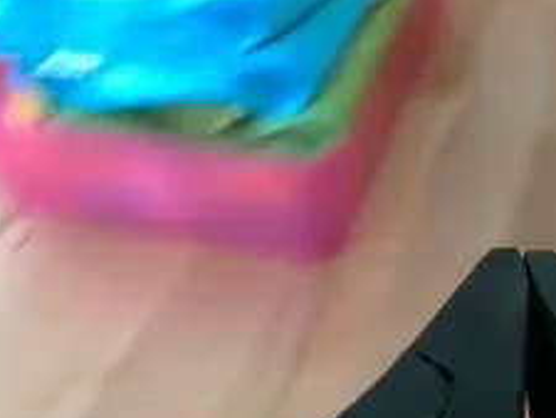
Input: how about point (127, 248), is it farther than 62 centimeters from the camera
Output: no
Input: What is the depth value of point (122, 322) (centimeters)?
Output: 35.4 centimeters, roughly.
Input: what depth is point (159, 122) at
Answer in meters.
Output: It's roughly 0.345 meters from the lens.
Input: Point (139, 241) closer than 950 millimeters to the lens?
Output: yes
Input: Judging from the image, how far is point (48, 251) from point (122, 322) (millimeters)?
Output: Best guess: 60 millimeters.
